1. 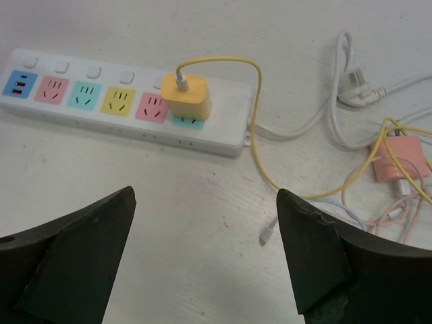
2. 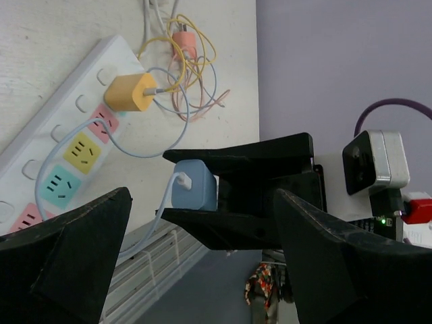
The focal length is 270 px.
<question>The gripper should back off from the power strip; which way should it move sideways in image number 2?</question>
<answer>right</answer>
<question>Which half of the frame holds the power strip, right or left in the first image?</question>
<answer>left</answer>
